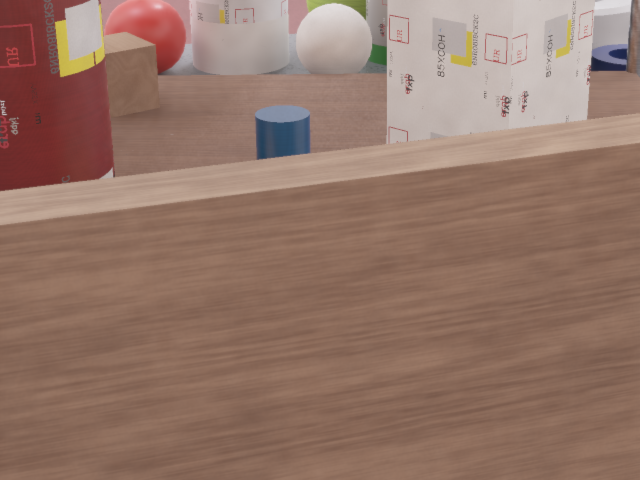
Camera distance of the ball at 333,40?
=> Estimated at 940 mm.
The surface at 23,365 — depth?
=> The depth is 287 mm.
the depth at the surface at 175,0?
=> 4006 mm, roughly.
